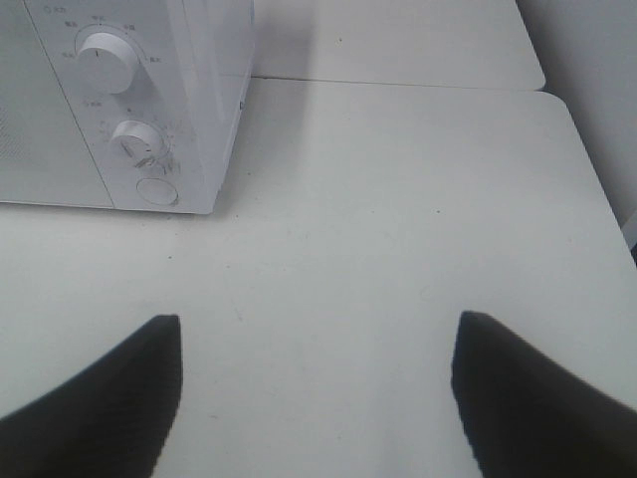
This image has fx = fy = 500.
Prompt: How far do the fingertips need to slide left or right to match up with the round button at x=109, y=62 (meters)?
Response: 0.133 m left, roughly.

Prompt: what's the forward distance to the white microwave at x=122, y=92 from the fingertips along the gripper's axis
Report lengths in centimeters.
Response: The white microwave at x=122, y=92: 27.9 cm.

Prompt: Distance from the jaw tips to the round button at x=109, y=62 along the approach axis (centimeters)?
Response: The round button at x=109, y=62: 24.8 cm.

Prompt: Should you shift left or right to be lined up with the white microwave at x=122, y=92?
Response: Left for the white microwave at x=122, y=92.

